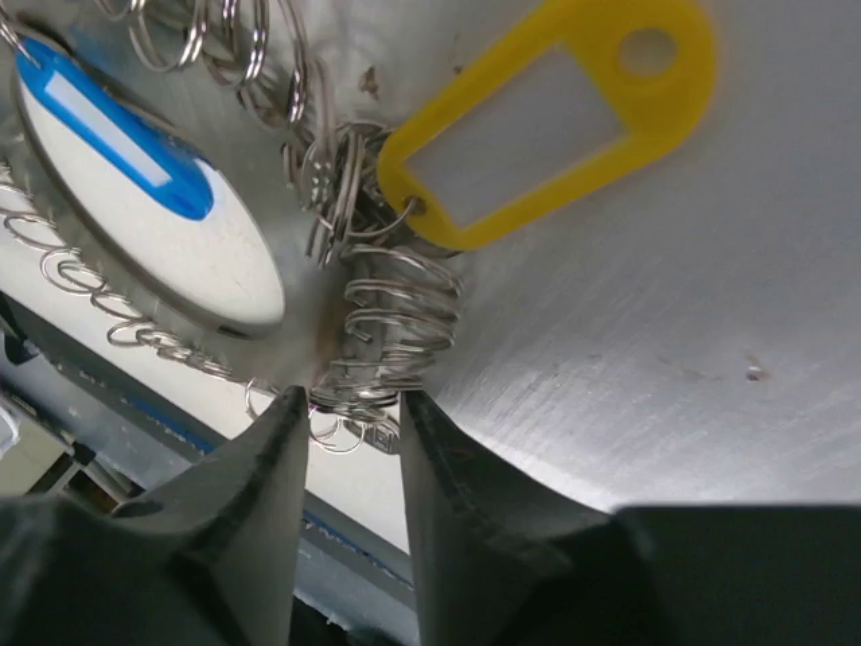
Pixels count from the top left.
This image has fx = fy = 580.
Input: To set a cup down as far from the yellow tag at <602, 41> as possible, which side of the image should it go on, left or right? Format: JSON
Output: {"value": "left"}
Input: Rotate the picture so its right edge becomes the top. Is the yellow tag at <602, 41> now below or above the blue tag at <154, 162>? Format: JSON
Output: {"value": "above"}
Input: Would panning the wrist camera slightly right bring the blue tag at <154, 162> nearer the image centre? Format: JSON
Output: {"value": "no"}
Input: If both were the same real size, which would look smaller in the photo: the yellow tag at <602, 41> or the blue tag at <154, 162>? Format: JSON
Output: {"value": "the blue tag"}
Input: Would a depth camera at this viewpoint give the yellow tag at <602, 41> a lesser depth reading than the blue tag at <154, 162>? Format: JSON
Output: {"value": "yes"}
